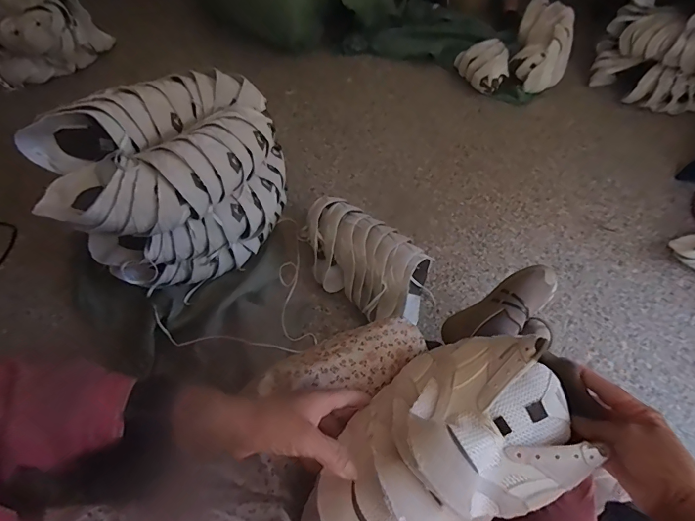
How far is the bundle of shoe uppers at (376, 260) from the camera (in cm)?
96.0
